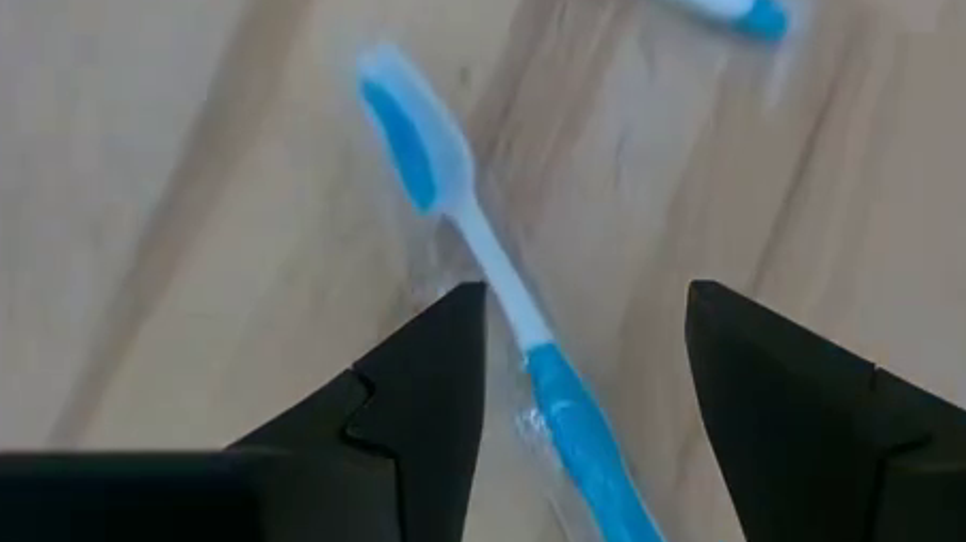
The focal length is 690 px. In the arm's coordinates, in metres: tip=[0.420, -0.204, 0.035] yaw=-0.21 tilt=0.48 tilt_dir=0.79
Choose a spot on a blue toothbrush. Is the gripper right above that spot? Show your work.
Blue toothbrush: pixel (483, 250)
Going straight down, the gripper lands at: (525, 285)
Error right in the picture: about -0.009 m
Error up in the picture: about 0.006 m
Picture right, in the arm's axes = (cos(yaw), sin(yaw)) = (cos(-0.21), sin(-0.21)) = (0.978, -0.208)
Picture up, in the arm's axes = (-sin(yaw), cos(yaw)) = (0.208, 0.978)
Move = error right * picture right + error up * picture up = -0.009 * (0.978, -0.208) + 0.006 * (0.208, 0.978) = (-0.008, 0.008) m
New position = tip + move = (0.420, -0.204) + (-0.008, 0.008) = (0.412, -0.196) m
Length of the move = sqrt((-0.008)^2 + 0.008^2) = 0.011 m
Lined up (within 0.02 m)? 0.011 < 0.02, so yes
